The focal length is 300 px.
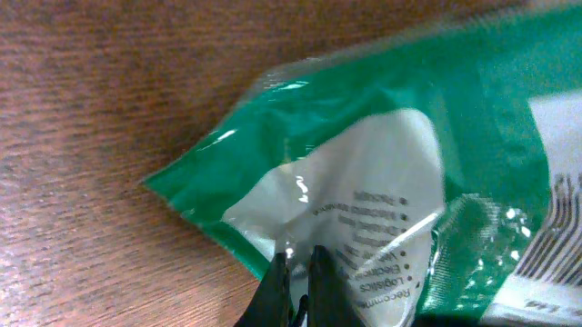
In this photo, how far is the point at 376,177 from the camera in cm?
8.5

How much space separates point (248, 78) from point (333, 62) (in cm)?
2.3

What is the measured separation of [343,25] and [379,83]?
2.0 cm

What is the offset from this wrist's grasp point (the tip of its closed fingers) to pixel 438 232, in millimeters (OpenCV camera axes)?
(55, -8, 13)

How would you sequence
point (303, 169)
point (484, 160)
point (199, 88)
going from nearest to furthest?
point (199, 88)
point (303, 169)
point (484, 160)

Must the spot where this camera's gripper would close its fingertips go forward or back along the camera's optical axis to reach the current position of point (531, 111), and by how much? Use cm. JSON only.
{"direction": "forward", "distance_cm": 1.7}

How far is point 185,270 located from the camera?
3.21 inches

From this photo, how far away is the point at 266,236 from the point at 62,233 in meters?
0.048

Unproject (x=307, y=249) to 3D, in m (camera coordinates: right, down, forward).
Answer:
(0.005, 0.025, 0.087)

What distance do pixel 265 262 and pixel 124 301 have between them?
3.9cm

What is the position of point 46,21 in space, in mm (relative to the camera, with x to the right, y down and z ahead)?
(-39, -23, 47)

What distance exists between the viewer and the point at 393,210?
0.284 feet

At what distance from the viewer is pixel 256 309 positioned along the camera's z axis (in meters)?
0.062

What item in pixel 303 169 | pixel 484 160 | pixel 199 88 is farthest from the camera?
pixel 484 160

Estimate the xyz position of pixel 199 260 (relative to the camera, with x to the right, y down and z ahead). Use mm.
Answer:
(-26, 27, 82)

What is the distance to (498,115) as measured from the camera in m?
0.108

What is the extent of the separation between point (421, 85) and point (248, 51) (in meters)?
0.058

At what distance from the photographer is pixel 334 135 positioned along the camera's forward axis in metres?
0.083

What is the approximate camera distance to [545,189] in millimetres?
118

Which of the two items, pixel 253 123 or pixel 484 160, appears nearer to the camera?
pixel 253 123

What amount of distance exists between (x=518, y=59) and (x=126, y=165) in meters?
0.132

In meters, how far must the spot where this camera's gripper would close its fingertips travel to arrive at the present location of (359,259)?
0.023

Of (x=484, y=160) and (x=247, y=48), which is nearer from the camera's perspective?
(x=247, y=48)

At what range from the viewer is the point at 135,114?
5.9 centimetres

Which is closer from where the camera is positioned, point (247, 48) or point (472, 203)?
point (247, 48)

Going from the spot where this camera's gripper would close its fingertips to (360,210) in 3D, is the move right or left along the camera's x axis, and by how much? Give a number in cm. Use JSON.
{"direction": "right", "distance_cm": 2.1}

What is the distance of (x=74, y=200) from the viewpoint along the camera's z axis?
60 mm
